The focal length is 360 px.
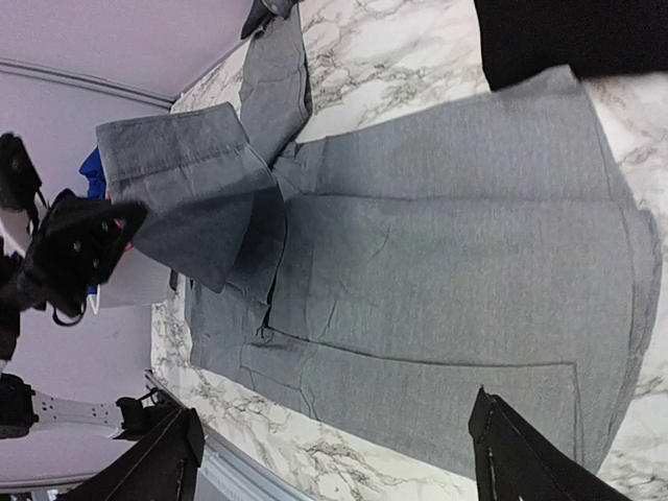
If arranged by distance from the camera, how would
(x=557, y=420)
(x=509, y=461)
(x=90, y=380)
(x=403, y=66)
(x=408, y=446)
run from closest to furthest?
(x=509, y=461)
(x=557, y=420)
(x=408, y=446)
(x=403, y=66)
(x=90, y=380)

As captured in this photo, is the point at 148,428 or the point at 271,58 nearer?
the point at 271,58

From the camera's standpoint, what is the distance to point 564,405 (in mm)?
202

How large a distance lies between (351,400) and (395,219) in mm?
187

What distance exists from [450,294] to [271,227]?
0.232 metres

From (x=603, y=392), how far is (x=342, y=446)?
26.7 centimetres

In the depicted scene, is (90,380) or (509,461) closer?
(509,461)

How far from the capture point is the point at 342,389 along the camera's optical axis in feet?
1.155

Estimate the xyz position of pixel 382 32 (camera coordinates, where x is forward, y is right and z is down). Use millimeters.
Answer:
(357, 65, -245)

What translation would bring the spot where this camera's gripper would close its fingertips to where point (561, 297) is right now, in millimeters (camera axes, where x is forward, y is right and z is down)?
(115, 160, -18)

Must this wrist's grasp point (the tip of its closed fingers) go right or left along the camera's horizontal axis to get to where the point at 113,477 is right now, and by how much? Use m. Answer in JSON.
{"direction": "left", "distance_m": 0.045}

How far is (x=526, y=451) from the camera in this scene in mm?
62

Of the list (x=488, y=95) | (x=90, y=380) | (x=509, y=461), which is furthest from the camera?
(x=90, y=380)

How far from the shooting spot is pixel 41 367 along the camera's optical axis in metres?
0.649

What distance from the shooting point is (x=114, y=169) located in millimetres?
237

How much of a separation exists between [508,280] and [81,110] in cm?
98.8

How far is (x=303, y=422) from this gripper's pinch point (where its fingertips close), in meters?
0.343

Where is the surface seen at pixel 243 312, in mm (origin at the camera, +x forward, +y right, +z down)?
(476, -111, 88)

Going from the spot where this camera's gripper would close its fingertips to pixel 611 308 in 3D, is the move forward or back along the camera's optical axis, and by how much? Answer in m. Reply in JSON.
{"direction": "forward", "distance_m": 0.088}

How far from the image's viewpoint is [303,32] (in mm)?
462

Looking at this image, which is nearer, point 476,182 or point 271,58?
point 476,182

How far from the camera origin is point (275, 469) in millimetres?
430

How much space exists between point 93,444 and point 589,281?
41.22 inches

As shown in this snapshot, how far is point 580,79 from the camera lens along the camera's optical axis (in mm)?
209

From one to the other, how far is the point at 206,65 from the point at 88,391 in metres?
0.846

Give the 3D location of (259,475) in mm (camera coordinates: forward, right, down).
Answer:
(454, -98, 336)

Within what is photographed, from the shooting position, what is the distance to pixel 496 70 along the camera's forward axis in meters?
0.229
